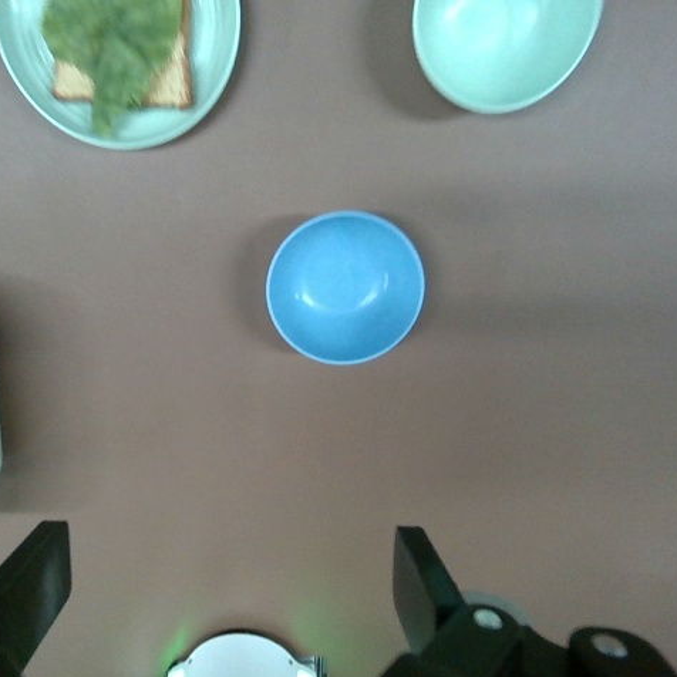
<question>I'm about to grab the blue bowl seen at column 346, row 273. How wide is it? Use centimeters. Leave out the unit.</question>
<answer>13.7</answer>
